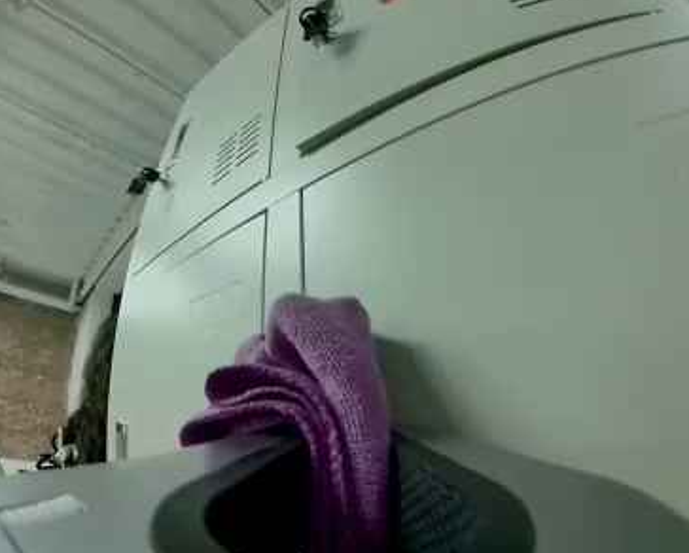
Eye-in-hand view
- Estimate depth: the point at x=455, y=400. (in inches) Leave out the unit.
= 3.8
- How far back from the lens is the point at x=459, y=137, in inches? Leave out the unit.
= 5.1
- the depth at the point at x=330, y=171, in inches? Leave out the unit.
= 6.8
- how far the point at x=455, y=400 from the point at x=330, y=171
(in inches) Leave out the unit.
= 5.7
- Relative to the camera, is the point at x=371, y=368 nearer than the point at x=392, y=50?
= Yes
